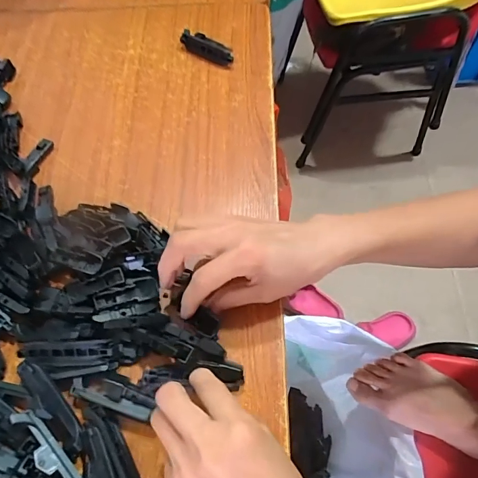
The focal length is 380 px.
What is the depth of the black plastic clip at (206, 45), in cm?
44.4
